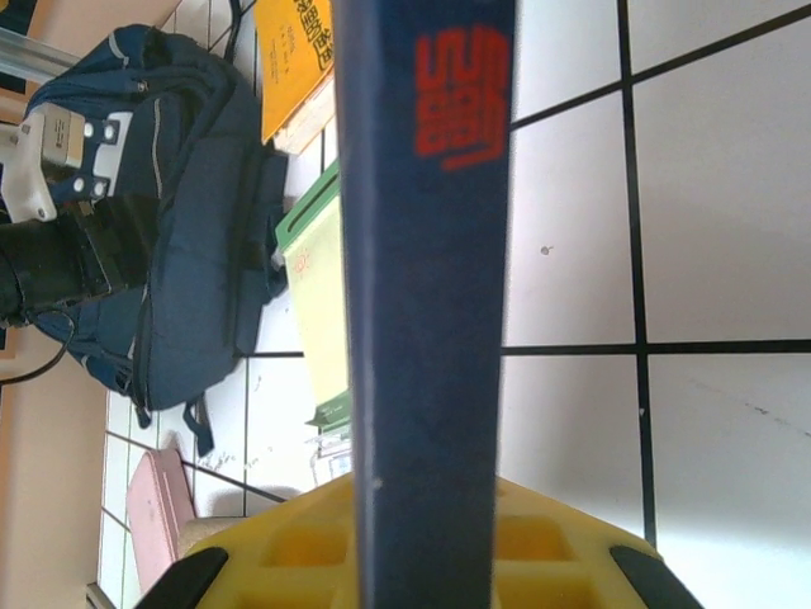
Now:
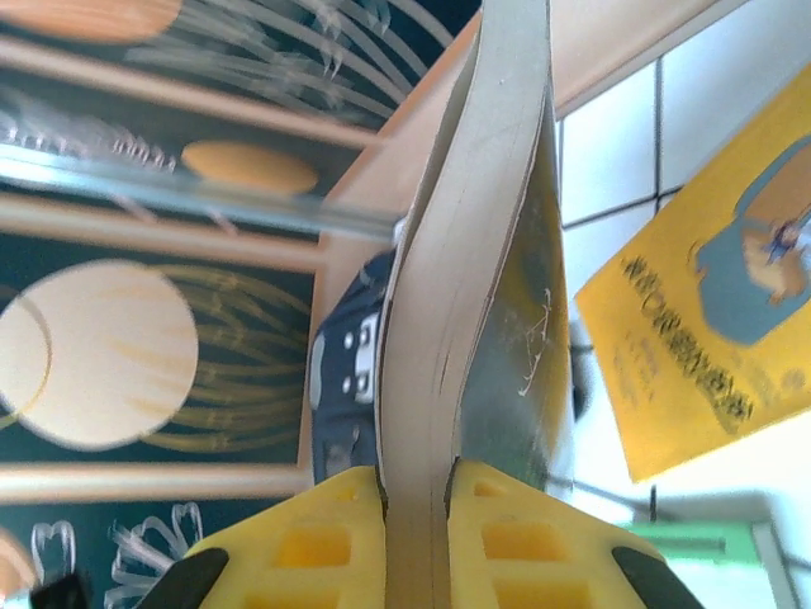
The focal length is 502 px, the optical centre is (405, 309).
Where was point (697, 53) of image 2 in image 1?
out of view
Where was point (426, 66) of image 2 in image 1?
out of view
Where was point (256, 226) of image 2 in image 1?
out of view
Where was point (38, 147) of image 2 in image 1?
out of view
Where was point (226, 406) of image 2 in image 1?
out of view
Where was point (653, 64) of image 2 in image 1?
out of view
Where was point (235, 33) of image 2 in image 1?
out of view
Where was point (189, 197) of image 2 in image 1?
out of view
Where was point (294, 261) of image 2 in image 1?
out of view
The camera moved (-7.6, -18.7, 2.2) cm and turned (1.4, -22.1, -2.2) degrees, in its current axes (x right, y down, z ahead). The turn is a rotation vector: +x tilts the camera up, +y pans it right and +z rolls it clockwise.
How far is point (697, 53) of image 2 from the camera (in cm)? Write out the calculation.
Same point in image 1: out of view, so can't triangulate
Depth ≈ 31.0 cm
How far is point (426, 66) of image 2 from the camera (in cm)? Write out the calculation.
Same point in image 1: out of view, so can't triangulate
Depth ≈ 42.2 cm
